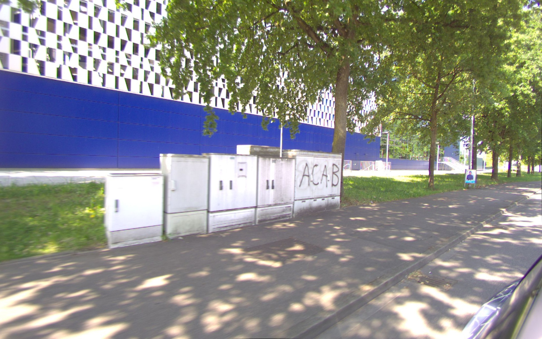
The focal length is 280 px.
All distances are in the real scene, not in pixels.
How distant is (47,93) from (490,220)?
66.2 feet

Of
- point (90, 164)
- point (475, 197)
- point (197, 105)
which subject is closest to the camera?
point (475, 197)

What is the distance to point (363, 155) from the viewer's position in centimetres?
3794

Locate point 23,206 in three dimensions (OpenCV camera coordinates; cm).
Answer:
(-541, 86, 621)

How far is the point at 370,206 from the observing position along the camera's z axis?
8.78m

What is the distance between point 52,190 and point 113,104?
1063 cm

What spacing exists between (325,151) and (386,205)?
3.20 metres

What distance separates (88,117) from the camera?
16453mm

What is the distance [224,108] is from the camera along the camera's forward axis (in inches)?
887

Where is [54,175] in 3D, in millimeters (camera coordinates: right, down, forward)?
(-9723, 406, 12807)

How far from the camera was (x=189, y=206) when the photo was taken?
16.4 ft

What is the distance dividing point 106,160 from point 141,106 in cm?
395

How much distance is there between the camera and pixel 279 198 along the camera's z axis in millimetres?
6494

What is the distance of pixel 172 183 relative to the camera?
15.7 feet

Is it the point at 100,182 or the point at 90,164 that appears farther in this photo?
the point at 90,164

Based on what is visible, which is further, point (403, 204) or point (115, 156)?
point (115, 156)

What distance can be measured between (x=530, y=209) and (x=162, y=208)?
1267 cm

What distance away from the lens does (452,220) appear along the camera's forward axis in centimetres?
724

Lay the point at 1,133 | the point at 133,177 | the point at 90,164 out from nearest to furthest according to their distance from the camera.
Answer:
1. the point at 133,177
2. the point at 1,133
3. the point at 90,164

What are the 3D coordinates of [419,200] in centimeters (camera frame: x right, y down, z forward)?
(597, 131, 1102)

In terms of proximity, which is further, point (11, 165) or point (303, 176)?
point (11, 165)

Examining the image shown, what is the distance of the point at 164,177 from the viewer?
16.1 feet

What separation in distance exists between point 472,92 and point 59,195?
66.0ft
